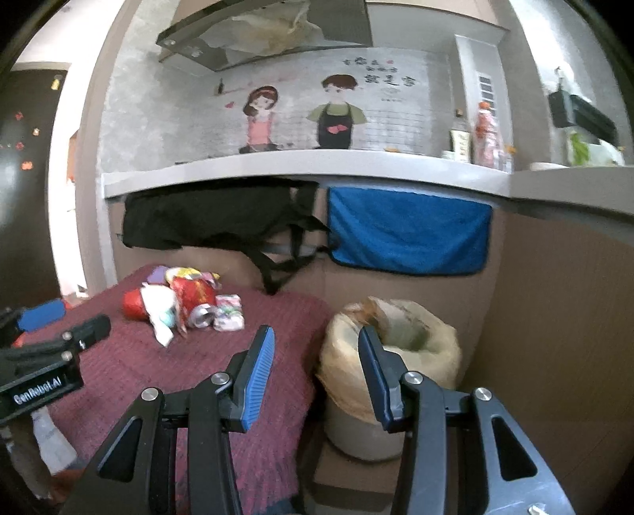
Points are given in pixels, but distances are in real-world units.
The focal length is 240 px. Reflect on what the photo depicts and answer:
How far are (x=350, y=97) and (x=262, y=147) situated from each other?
48.7cm

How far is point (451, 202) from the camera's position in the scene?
430mm

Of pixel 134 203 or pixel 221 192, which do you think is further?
pixel 134 203

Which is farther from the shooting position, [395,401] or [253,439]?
[253,439]

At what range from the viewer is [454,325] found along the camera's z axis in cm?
50.5

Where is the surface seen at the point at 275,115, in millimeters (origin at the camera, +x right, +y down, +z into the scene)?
(-192, -738, 1001)

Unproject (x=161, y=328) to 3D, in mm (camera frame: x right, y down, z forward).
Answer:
(-278, 107, 366)

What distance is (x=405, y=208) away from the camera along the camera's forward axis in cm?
46.0

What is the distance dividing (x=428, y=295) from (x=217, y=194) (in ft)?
1.837

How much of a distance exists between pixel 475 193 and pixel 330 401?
1.679 ft

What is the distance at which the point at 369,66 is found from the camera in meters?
0.813

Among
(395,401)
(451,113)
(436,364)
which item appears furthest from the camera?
(451,113)

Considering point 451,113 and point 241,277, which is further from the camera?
point 451,113

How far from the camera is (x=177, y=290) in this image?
0.472 metres

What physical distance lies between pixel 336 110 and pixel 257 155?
67.1 cm

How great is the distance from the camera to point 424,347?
0.437 m

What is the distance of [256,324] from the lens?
451 mm

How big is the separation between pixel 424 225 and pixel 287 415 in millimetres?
432

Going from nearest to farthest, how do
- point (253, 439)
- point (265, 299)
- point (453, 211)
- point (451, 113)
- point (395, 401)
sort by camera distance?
point (395, 401), point (253, 439), point (453, 211), point (265, 299), point (451, 113)

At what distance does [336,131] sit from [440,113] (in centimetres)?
48.6

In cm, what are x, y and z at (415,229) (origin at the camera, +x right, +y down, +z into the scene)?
(20.3, -8.1, 46.3)

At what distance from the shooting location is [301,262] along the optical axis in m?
0.542

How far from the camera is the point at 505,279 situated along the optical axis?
41.2 cm
